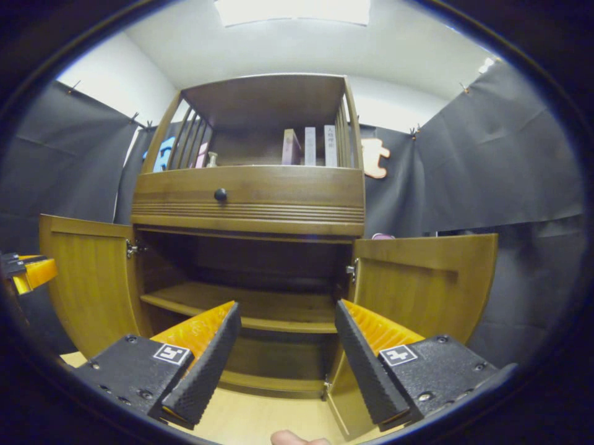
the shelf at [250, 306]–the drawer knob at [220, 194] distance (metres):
0.347
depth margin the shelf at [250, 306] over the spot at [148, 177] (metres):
0.098
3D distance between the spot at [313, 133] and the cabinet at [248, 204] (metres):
0.470
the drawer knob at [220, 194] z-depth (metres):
0.369
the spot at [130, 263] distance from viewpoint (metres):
0.362
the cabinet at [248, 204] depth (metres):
0.382
